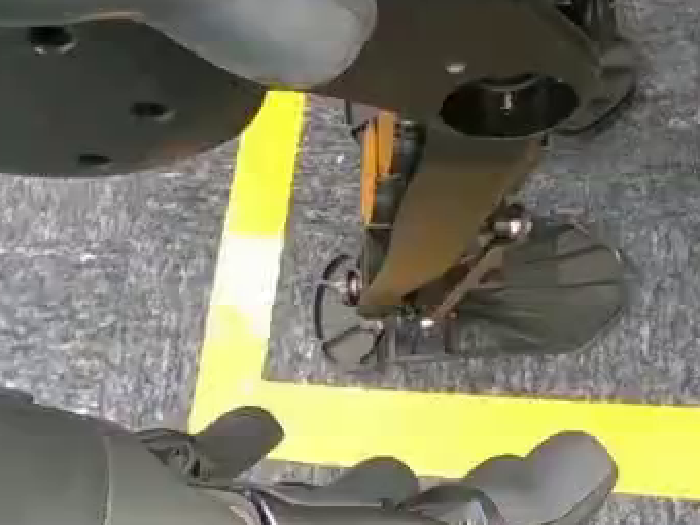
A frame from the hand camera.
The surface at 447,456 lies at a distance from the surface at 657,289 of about 19.9 cm.
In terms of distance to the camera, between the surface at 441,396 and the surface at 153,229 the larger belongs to the surface at 153,229.
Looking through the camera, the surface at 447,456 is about 67.5 cm away.
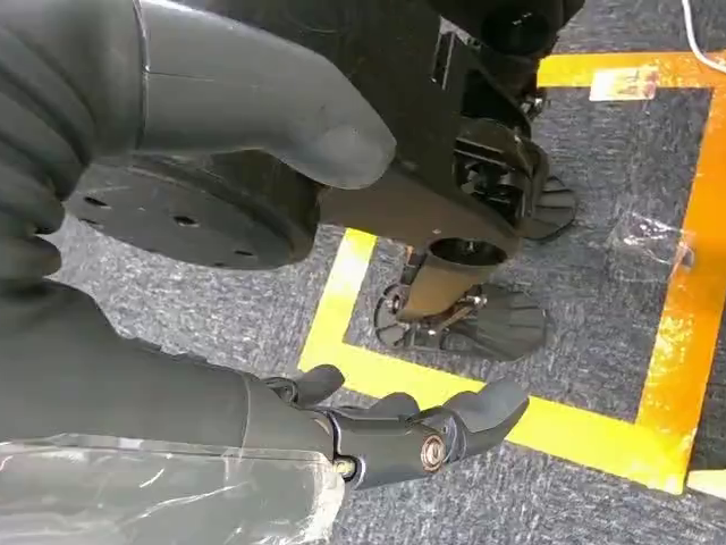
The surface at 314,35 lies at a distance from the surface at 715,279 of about 58.7 cm.
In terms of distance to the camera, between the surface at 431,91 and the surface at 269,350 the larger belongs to the surface at 269,350.
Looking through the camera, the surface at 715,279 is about 56.1 cm away.
